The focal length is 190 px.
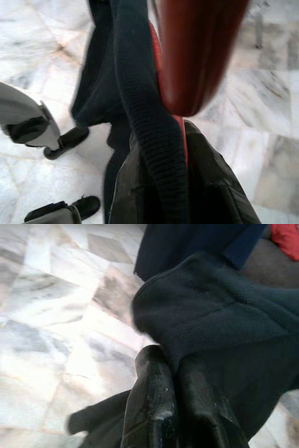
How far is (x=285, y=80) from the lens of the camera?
0.950m

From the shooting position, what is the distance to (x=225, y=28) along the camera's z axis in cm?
6.1

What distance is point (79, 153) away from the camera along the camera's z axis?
0.767 metres

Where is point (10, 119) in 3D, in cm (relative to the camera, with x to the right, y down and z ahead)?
(-28.2, 2.2, 38.2)

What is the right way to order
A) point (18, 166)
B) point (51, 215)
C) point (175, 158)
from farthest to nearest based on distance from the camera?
point (18, 166)
point (51, 215)
point (175, 158)

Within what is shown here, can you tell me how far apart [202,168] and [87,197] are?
30.18 inches

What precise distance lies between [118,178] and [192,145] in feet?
0.094

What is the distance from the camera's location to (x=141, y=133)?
61 millimetres

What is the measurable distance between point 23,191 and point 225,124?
0.874 metres

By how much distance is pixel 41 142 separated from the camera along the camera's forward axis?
545 mm

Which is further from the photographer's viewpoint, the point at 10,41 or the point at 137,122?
the point at 10,41

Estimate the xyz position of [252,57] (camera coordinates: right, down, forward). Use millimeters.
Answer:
(545, -274, 986)

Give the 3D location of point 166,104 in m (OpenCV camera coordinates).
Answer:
(0.006, -0.002, 0.068)

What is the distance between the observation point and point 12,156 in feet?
2.481

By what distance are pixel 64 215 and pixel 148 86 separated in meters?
0.400

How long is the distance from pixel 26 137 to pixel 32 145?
9.0cm

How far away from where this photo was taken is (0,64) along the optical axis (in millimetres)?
904

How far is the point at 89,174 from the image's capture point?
29.15 inches

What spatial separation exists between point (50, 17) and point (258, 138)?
4.008ft

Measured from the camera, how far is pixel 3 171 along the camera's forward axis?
73.5 cm

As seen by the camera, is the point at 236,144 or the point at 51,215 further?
the point at 236,144

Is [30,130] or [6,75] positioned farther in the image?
[6,75]

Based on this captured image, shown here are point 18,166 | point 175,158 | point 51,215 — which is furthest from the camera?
point 18,166
